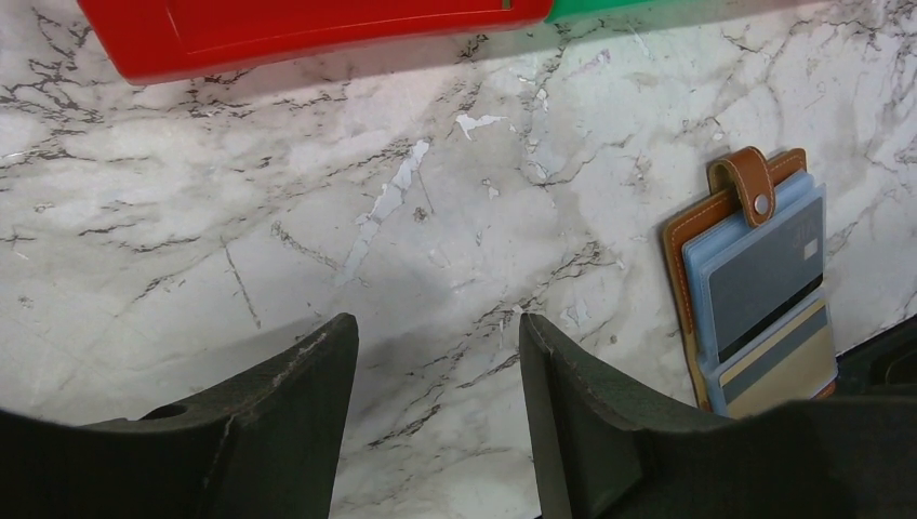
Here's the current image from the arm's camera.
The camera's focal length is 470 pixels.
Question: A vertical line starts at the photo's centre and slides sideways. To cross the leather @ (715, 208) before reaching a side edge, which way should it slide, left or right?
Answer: right

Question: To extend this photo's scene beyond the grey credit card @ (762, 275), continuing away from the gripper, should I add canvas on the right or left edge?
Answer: right

